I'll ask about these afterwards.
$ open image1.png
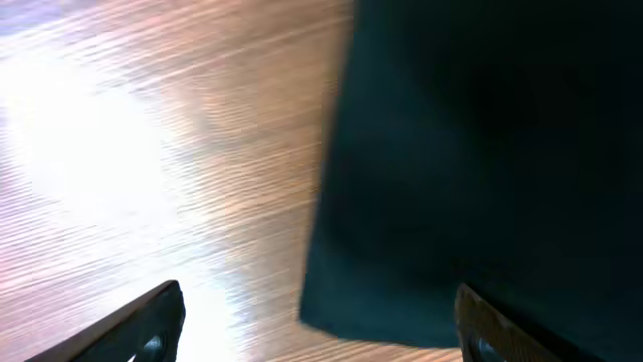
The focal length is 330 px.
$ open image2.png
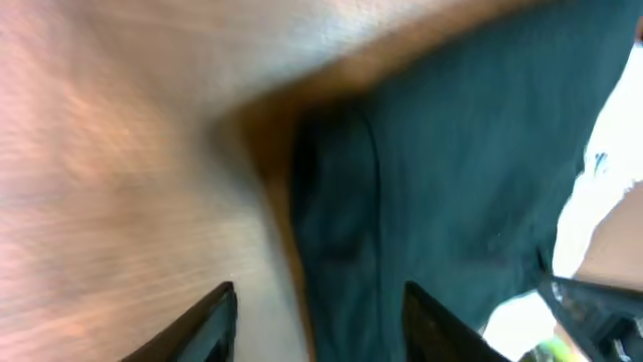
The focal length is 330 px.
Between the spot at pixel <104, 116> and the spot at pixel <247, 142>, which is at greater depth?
The spot at pixel <247, 142>.

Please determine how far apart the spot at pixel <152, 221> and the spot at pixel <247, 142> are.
About 41 millimeters.

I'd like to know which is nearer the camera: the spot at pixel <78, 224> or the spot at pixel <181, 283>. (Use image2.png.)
The spot at pixel <78, 224>.

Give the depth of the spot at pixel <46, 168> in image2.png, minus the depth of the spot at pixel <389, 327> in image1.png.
-186 millimeters.

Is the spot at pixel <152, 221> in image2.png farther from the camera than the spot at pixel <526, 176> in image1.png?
Nope.

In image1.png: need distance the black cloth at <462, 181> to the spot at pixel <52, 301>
About 297 millimeters.

